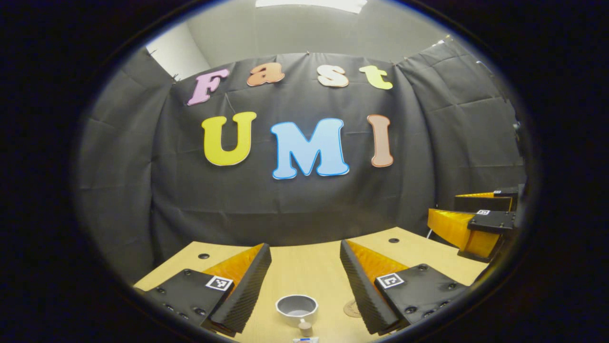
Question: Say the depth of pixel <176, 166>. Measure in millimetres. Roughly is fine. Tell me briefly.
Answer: Roughly 287 mm from the viewpoint.

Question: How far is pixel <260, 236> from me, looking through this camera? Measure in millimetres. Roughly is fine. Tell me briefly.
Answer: Close to 300 mm.

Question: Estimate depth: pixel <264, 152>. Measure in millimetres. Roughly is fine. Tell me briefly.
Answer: Estimated at 298 mm.

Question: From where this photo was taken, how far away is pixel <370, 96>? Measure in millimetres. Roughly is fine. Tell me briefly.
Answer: Depth: 307 mm.

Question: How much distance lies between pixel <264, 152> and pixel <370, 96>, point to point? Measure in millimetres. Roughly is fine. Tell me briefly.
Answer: Roughly 301 mm in a straight line.

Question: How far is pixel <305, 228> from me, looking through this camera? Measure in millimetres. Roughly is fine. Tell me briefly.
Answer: Depth: 304 mm.

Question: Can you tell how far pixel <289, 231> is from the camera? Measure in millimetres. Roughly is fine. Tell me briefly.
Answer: Estimated at 303 mm.

